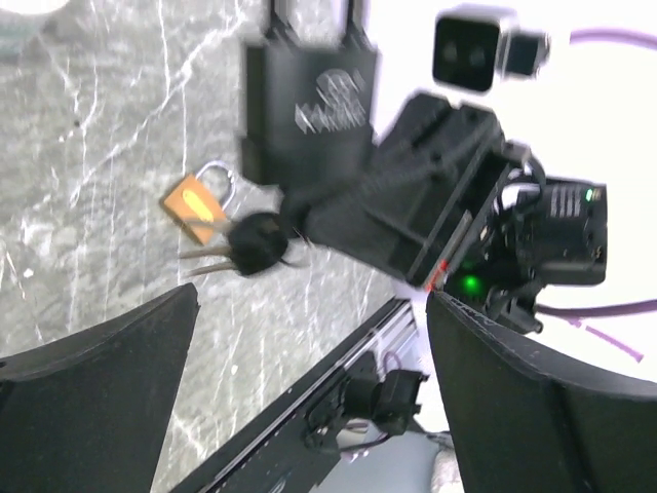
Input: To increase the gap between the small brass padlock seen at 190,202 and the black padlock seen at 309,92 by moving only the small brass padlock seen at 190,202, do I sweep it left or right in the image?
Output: left
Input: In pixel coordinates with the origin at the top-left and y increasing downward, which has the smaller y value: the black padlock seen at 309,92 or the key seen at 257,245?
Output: the black padlock
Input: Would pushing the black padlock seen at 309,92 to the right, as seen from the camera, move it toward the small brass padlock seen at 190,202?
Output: no
